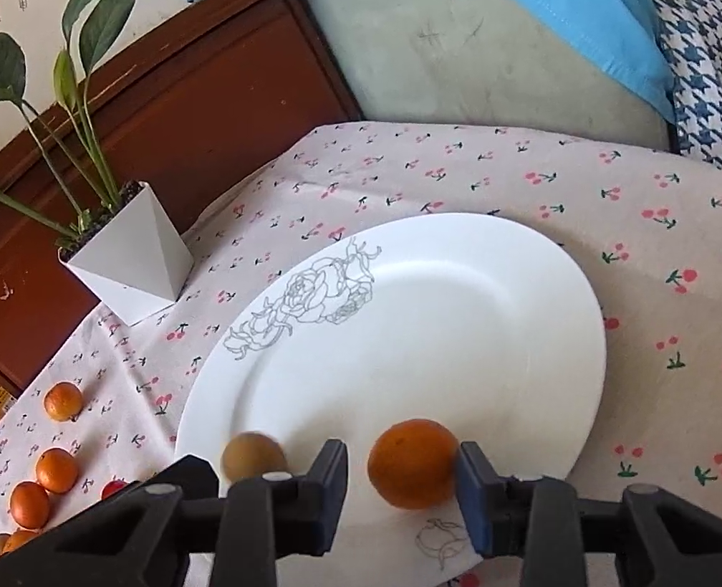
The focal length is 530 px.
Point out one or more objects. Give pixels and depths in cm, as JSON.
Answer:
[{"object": "orange", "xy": [415, 463], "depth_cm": 16.5}, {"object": "plate", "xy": [440, 305], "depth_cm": 24.8}]

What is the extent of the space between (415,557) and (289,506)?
83mm

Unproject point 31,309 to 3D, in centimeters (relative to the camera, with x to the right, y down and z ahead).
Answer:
(-30.1, 1.0, 42.0)

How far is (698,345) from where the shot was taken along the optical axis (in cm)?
17.3

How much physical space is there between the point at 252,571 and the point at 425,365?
169 millimetres

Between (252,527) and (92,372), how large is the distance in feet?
1.226

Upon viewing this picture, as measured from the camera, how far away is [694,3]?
0.330 m

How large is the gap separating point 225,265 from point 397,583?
11.68 inches

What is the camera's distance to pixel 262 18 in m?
0.453

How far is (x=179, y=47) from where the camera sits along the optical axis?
1.344ft

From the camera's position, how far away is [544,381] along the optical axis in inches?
7.31

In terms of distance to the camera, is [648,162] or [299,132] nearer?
[648,162]

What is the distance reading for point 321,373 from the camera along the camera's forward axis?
0.837ft

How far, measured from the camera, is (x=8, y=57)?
1.144ft

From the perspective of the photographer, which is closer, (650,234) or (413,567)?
(413,567)

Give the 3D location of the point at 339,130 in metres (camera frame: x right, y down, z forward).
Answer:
(-0.021, -0.155, 0.492)

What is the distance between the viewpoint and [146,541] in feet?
0.225

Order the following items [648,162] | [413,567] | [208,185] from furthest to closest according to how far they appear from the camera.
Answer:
[208,185] → [648,162] → [413,567]
